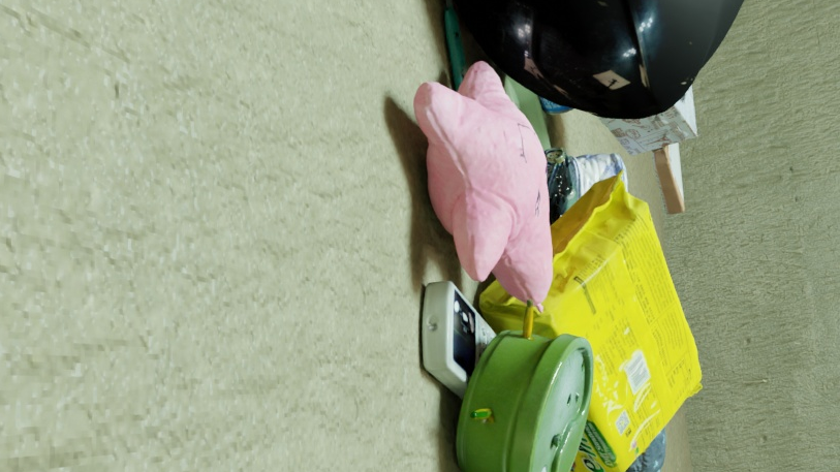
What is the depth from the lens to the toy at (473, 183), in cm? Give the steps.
Opposite edges: (478, 61), (521, 301)
Physical size across the line of sight ~ 17.0 cm
Apparent size = sqrt((521 - 478)**2 + (301 - 61)**2) = 244 px
Focal length ~ 950 px
Distance = focal length * physical size / apparent size = 950 * 17.0 / 244 = 66.2 cm
